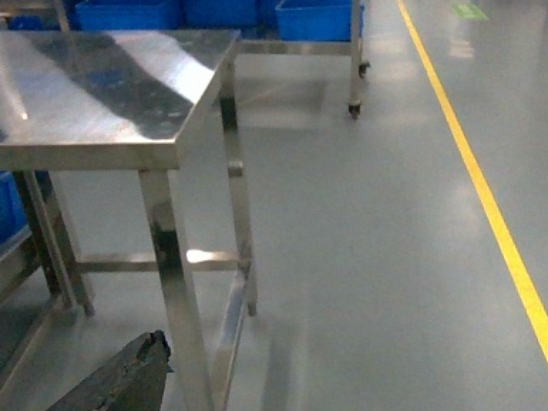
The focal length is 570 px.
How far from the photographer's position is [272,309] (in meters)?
1.67

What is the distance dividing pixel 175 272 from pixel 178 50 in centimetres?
51.6

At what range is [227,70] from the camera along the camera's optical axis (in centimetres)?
111.7

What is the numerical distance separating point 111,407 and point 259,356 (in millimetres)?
1462

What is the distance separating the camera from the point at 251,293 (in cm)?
161.7

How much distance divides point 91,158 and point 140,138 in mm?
65

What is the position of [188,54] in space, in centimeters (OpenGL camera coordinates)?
(-16.0, 28.8, -112.3)

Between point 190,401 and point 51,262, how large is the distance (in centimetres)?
79.1

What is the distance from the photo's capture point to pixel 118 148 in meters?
0.74

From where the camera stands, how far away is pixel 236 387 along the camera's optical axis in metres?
1.41

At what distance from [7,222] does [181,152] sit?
105.2cm

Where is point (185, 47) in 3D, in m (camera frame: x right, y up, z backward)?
(-0.173, 0.314, -1.170)

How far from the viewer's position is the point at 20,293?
180.3 cm

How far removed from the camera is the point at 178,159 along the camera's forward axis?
738 mm

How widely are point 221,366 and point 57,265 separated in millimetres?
631

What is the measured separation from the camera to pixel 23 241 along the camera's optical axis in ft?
5.11

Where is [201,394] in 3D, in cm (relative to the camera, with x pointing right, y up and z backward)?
(-12.1, -32.0, -97.3)

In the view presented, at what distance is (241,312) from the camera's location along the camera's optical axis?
1390 millimetres
